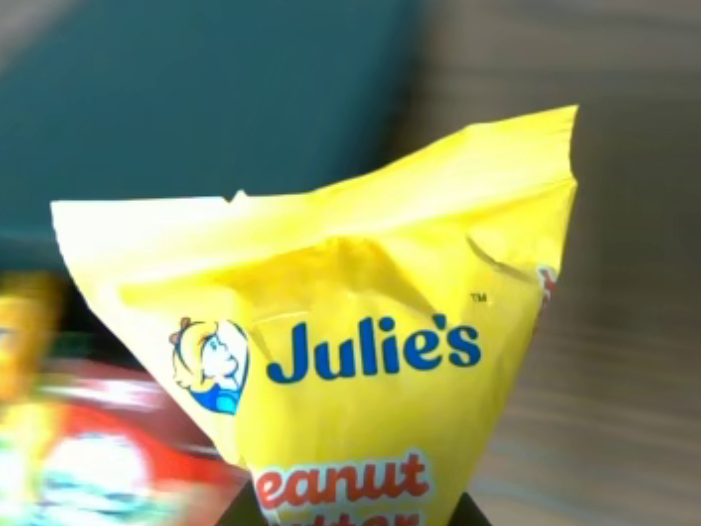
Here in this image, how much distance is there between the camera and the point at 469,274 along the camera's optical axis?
0.273 feet

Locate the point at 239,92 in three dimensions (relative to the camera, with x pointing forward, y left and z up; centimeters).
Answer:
(23.3, 4.0, 6.1)

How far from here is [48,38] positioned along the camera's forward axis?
0.305 m

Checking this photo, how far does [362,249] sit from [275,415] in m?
0.026

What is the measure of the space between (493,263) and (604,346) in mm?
151

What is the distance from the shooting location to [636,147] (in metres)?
0.233

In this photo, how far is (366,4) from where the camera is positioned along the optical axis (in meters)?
0.261

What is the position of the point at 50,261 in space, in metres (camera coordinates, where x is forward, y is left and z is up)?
(0.220, 0.104, 0.001)

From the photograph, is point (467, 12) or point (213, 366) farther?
point (467, 12)

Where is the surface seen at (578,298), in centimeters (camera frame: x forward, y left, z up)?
(22.4, -7.9, -1.2)

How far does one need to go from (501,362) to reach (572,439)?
0.503 ft

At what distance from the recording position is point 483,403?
0.074 metres

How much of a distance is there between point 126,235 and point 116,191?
0.115m

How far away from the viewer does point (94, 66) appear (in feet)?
0.895

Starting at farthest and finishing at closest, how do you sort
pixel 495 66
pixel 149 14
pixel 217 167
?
pixel 149 14 → pixel 495 66 → pixel 217 167

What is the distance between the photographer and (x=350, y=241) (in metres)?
0.090

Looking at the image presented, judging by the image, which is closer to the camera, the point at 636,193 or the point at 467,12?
the point at 636,193

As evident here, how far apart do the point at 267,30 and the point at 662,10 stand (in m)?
0.152

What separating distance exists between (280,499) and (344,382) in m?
0.015

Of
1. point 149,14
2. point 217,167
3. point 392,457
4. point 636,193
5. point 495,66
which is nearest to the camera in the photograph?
point 392,457

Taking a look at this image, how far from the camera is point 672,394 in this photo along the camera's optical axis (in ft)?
0.678

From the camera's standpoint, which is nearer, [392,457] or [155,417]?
[392,457]

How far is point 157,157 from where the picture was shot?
0.213 meters
